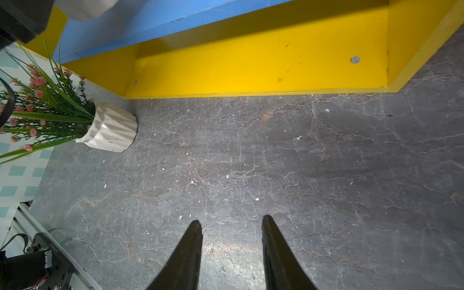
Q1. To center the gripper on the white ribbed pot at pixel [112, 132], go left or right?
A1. left

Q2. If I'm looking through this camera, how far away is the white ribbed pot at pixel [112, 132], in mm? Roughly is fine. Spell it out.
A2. three hundred nineteen millimetres

